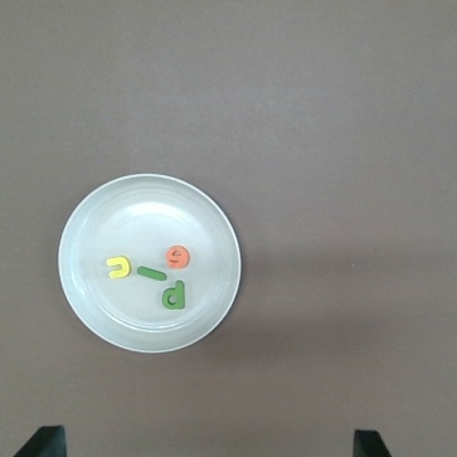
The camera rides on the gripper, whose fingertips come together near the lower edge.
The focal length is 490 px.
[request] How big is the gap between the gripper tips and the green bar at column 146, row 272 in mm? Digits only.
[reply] 404
